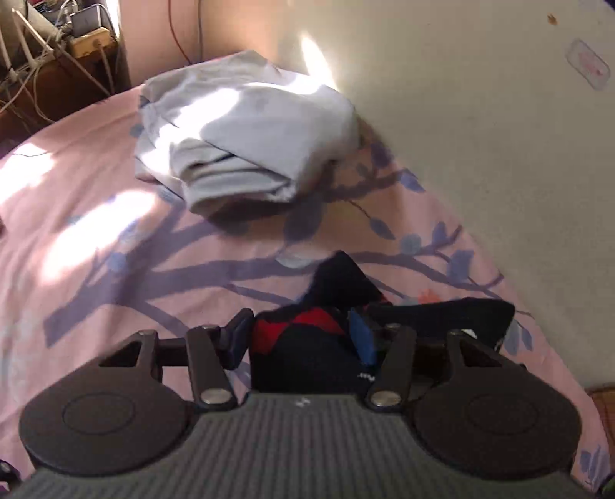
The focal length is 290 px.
> Find which of the folded grey garment at (x=246, y=131) and the spot at pixel (x=387, y=154) lies farther from the camera. Answer in a sentence.
The spot at pixel (x=387, y=154) is the farther one.
> Find which of the spot at pixel (x=419, y=482) and the spot at pixel (x=359, y=230) lies farther from the camera. Answer in a sentence.
The spot at pixel (x=359, y=230) is the farther one.
> Find which of the spot at pixel (x=98, y=427) and the spot at pixel (x=170, y=253) lies farther from the camera. Answer in a sentence.
The spot at pixel (x=170, y=253) is the farther one.
> Find which of the spot at pixel (x=110, y=139) and the cream wall at (x=461, y=115) lies farther from the camera. Answer in a sentence.
The spot at pixel (x=110, y=139) is the farther one.
